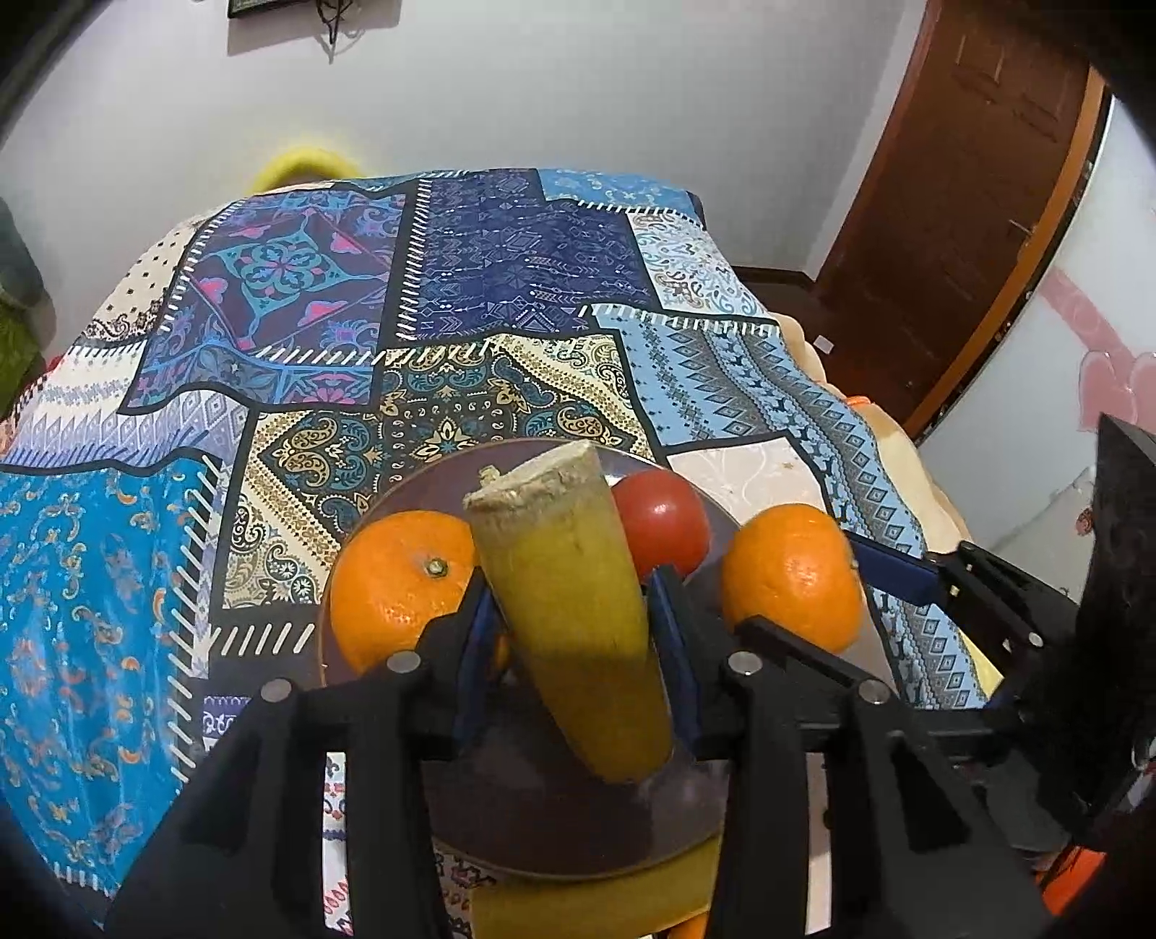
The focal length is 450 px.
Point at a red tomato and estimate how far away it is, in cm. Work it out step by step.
Location: (660, 506)
Opposite edges: (648, 469), (681, 576)
Apparent size = √((681 − 648)² + (576 − 469)²) = 112 px
Real size ≈ 4.7 cm
Depth = focal length × real size / apparent size = 450 × 4.7 / 112 = 18.9 cm
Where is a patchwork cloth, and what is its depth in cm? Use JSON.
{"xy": [303, 347], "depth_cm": 24.2}
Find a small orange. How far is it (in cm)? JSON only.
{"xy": [788, 565], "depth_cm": 12.9}
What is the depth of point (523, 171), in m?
0.402
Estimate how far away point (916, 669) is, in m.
0.186
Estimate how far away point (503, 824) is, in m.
0.110
